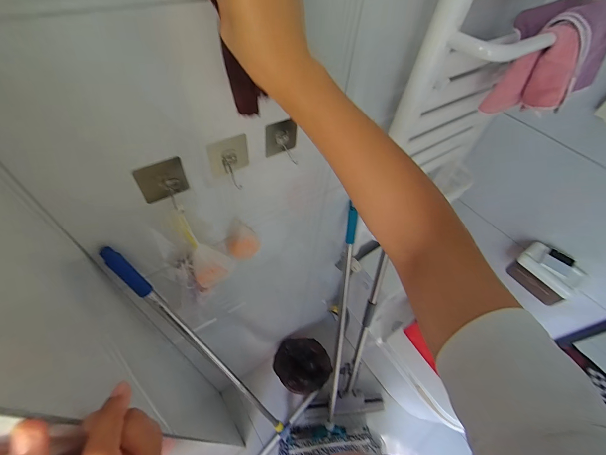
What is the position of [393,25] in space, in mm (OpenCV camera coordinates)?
(172, -383, 543)

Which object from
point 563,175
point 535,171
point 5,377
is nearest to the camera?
point 5,377

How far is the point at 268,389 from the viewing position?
1453mm

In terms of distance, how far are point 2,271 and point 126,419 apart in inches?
19.53

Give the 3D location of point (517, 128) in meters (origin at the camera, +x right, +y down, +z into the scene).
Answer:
(0.784, -0.362, 1.047)

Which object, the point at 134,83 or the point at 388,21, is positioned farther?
the point at 388,21

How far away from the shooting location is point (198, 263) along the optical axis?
52.2cm

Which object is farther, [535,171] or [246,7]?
[535,171]

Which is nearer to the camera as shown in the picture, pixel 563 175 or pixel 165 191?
pixel 165 191

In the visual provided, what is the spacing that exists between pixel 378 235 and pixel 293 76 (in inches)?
7.38

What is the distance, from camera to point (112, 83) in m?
0.339

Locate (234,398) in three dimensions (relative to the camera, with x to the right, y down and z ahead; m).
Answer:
(-0.337, 0.841, 1.407)

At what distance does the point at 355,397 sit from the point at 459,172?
1.093 metres

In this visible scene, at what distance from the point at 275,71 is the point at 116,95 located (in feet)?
0.712

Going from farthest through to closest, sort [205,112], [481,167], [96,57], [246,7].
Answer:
1. [481,167]
2. [205,112]
3. [96,57]
4. [246,7]

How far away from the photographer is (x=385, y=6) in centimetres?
54.9

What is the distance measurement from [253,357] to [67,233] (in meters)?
1.273

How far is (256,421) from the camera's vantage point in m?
1.410

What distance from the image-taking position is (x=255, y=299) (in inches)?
60.75

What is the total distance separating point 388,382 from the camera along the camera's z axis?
1495 millimetres

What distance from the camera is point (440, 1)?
0.437 m

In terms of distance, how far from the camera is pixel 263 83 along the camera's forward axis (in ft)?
0.929

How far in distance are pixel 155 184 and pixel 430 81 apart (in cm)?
50.4
